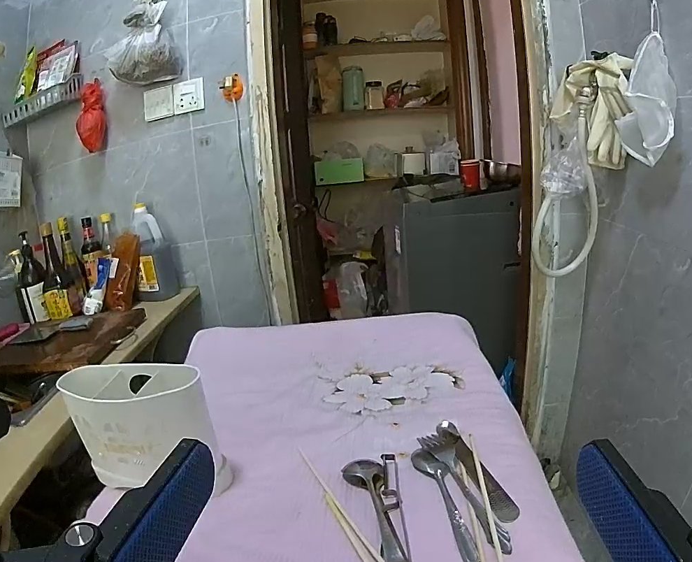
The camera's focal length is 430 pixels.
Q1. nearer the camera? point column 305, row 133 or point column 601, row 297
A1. Point column 601, row 297

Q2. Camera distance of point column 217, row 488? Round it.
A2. Approx. 0.39 m

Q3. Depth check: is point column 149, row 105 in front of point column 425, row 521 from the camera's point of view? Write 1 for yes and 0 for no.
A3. 0

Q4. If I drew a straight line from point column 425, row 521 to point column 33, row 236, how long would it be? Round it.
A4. Approx. 1.15 m

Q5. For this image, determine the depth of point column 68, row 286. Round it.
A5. Approx. 0.95 m

